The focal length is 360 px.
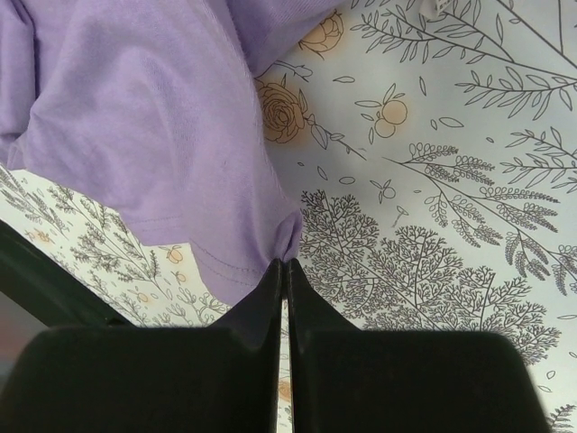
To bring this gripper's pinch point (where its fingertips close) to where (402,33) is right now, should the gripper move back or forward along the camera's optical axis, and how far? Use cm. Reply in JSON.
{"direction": "back", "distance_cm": 2.1}

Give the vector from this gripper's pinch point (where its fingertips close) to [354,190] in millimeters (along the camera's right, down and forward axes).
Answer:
(33, -33, 18)

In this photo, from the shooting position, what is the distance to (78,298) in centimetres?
31.9

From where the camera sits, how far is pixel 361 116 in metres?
0.149

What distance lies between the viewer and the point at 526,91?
12.4cm

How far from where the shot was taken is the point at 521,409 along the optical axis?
2.9cm

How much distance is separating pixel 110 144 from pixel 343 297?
0.518 ft

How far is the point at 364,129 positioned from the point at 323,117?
0.019 meters

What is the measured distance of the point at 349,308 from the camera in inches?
8.23

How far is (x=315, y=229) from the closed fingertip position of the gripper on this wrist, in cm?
4.4

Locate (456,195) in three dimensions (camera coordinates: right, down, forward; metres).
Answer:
(0.072, -0.011, 0.152)

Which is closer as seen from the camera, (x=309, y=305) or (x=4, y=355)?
(x=309, y=305)

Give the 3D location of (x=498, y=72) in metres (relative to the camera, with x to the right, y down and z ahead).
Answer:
(0.074, -0.052, 0.124)

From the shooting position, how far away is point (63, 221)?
0.263 meters

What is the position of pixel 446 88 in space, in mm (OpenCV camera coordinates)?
(59, -49, 132)

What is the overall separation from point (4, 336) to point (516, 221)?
0.557 meters

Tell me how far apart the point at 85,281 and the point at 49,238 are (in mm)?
46

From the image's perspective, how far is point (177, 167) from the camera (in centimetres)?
17.4

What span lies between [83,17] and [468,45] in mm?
153

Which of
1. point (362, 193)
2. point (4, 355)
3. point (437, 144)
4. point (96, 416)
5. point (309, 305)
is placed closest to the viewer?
point (96, 416)

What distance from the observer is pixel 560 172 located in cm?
13.4

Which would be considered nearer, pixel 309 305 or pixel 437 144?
pixel 309 305

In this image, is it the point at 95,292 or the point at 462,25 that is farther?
the point at 95,292

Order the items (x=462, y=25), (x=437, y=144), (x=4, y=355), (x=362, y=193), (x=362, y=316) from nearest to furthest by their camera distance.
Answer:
(x=462, y=25), (x=437, y=144), (x=362, y=193), (x=362, y=316), (x=4, y=355)

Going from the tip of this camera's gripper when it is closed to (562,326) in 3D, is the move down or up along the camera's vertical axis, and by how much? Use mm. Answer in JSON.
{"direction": "down", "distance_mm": 31}

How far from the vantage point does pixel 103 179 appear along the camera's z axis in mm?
215

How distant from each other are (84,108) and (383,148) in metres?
0.154
